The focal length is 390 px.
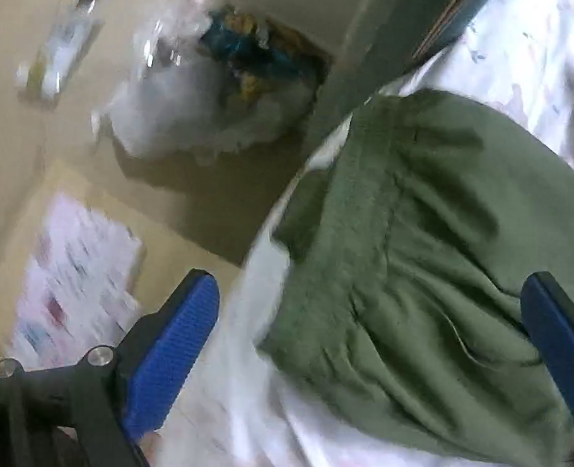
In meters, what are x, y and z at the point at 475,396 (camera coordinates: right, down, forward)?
(0.108, 0.105, 0.204)

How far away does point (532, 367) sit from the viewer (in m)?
0.225

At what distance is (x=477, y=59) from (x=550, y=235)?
6.31 inches

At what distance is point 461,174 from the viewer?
0.210 m

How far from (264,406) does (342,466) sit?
59 millimetres

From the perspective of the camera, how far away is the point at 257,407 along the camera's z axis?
0.722ft

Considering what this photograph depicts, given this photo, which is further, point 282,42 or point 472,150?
point 282,42

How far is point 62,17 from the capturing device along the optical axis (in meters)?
0.698

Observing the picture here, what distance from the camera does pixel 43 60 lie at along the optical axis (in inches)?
26.21

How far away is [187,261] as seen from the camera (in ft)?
1.804

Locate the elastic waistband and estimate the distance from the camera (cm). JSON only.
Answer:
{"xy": [360, 190], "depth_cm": 22.2}

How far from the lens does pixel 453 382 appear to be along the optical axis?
20.1 cm

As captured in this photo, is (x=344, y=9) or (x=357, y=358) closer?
(x=357, y=358)

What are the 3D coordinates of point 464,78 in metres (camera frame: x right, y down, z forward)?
(0.141, -0.123, 0.271)

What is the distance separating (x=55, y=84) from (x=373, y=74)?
2.266ft

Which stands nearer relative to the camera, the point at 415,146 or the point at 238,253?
the point at 415,146

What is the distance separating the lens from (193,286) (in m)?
0.110

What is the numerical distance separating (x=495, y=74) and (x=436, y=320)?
219mm
